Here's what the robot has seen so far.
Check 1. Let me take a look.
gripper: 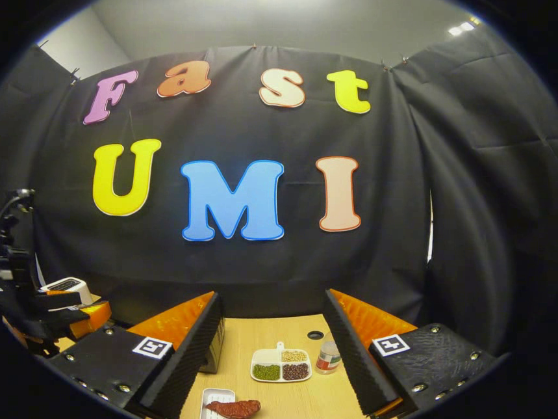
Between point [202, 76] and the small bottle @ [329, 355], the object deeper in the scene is point [202, 76].
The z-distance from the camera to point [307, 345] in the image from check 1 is 50.1 centimetres.
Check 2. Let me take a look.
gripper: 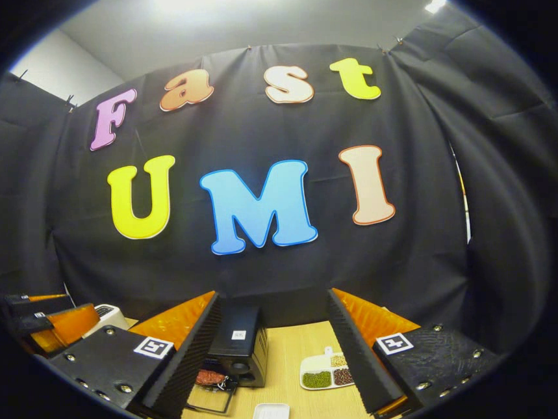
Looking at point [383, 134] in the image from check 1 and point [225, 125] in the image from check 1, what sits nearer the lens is point [225, 125] in the image from check 1.
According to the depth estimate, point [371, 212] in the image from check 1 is 77.2 centimetres from the camera.
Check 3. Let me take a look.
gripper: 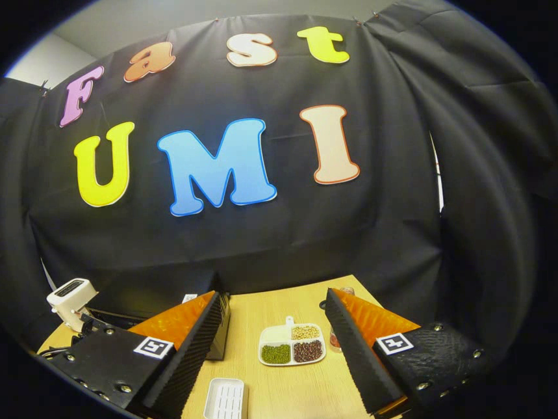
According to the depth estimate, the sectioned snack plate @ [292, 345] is 38.6 centimetres from the camera.
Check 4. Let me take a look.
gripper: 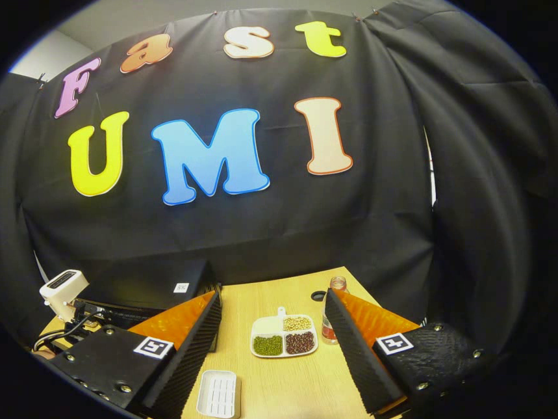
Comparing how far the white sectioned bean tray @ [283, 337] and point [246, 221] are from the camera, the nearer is the white sectioned bean tray @ [283, 337].
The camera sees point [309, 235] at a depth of 68.9 centimetres.
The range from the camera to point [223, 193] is 62.7 centimetres.
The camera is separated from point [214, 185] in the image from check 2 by 64.8 centimetres.
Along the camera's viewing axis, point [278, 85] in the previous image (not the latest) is 61.5 centimetres out.
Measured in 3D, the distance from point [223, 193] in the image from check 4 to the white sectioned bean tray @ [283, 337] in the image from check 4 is 48.8 centimetres.
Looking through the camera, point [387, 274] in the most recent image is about 70.3 centimetres away.
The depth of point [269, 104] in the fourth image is 61.0 centimetres.
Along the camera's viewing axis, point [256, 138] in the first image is 71.0 centimetres out.
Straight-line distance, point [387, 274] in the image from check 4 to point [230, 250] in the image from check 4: 60.2 centimetres.
